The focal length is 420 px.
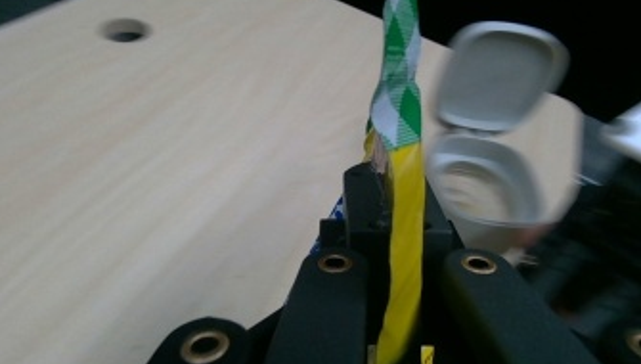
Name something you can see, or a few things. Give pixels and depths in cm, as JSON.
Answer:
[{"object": "tub", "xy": [485, 184], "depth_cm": 29.5}]

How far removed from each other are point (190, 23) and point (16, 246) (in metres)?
0.32

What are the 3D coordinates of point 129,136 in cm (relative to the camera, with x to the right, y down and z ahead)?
(-16.9, -4.0, 37.5)

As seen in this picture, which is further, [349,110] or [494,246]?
[349,110]

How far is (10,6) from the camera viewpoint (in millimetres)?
1593

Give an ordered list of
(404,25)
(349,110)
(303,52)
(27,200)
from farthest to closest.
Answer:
(303,52) > (349,110) > (27,200) > (404,25)

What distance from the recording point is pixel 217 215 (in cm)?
33.7

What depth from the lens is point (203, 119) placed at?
403mm

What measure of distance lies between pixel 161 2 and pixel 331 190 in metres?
0.34

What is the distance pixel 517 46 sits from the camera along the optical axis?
25.1 cm

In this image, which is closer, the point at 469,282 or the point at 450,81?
the point at 469,282

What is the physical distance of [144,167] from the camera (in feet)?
1.17

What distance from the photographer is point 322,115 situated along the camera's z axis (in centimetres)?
43.3

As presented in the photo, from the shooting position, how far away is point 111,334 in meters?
0.27

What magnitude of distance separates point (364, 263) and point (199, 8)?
53.2 cm

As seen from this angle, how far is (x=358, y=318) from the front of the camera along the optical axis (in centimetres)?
6.1

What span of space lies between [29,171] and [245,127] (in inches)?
6.97

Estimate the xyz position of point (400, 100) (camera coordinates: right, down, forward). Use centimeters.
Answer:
(1.5, -1.5, 7.7)
